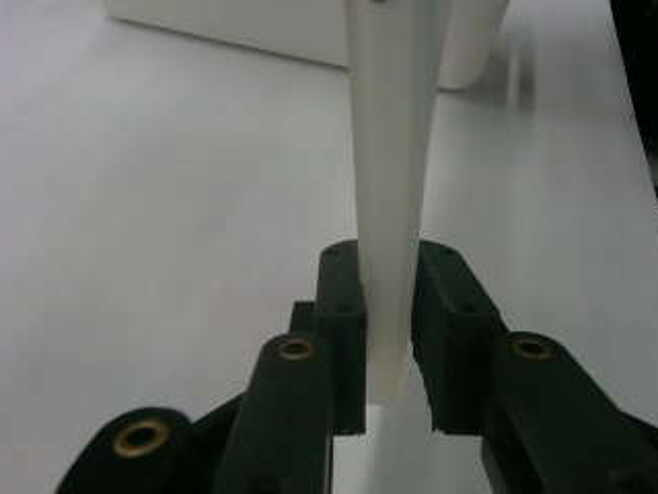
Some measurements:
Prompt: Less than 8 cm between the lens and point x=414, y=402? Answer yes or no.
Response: no

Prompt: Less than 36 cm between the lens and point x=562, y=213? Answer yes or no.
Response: yes

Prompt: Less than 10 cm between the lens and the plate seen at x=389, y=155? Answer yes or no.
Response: yes

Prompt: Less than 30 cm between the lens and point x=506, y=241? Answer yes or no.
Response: yes

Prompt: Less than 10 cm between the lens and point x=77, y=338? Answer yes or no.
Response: no

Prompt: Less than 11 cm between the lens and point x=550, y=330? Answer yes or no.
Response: no

